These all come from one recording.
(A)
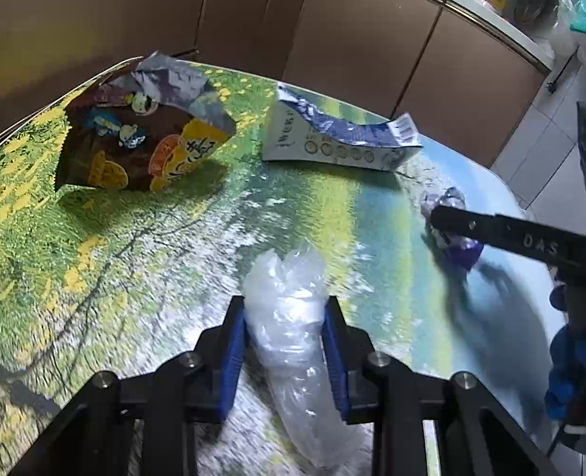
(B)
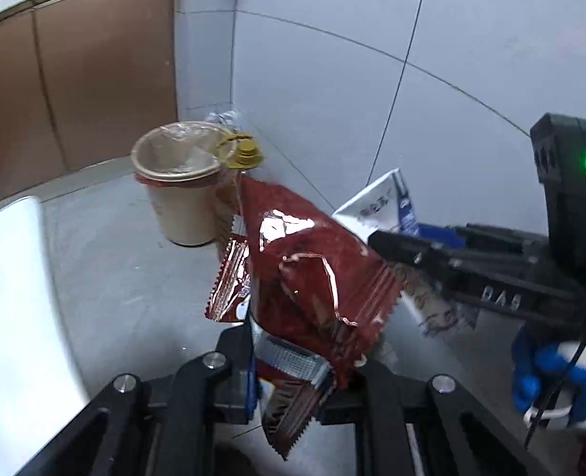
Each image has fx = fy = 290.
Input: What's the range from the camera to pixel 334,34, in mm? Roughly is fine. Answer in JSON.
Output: {"answer_mm": 374}
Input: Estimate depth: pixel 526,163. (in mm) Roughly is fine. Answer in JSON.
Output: {"answer_mm": 212}
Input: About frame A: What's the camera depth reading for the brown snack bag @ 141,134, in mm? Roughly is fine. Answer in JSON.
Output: {"answer_mm": 131}
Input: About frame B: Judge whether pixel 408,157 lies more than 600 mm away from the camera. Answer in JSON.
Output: {"answer": false}
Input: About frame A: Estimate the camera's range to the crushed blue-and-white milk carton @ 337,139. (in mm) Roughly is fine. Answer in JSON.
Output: {"answer_mm": 207}
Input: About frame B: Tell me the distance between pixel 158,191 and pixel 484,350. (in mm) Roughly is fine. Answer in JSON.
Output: {"answer_mm": 714}
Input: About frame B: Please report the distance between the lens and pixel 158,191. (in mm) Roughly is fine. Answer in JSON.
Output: {"answer_mm": 639}
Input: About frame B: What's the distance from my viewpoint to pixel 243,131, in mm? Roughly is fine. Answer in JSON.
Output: {"answer_mm": 812}
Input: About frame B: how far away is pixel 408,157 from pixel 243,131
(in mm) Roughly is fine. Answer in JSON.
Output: {"answer_mm": 588}
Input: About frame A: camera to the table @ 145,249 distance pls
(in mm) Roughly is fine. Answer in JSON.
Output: {"answer_mm": 142}
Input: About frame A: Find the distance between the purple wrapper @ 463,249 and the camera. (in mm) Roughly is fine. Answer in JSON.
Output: {"answer_mm": 191}
